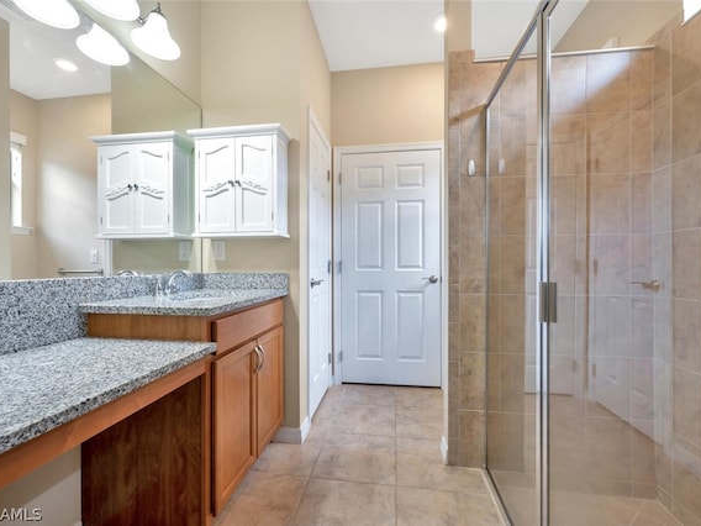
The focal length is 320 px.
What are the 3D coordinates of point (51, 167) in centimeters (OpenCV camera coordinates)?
(-110, -35, 117)

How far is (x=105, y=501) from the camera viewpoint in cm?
123

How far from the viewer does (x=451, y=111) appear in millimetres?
1719

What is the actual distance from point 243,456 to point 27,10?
1913mm

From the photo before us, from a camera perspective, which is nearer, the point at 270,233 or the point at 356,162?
the point at 270,233

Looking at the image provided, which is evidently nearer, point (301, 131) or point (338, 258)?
point (301, 131)

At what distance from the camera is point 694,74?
1056 mm

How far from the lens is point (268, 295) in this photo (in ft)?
5.74

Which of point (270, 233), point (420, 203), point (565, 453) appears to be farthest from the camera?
point (420, 203)

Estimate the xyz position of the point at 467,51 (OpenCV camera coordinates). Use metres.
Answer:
(0.62, -1.13, 1.71)

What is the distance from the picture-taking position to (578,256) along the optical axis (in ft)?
4.12

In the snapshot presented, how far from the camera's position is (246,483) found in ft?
5.30

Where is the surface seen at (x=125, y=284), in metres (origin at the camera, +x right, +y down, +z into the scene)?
(-1.07, 0.10, 1.52)

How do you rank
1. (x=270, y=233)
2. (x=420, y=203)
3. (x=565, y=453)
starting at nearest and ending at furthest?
(x=565, y=453)
(x=270, y=233)
(x=420, y=203)

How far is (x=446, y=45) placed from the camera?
178 centimetres

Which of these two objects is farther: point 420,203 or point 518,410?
point 420,203

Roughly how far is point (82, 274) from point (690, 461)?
2.37 m

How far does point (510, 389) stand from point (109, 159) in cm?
211

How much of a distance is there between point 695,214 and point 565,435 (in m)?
0.89

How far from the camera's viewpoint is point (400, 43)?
2.61 meters

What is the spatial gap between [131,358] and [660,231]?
6.11 feet

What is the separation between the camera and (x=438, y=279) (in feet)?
9.21

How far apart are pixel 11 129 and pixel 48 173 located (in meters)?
0.17
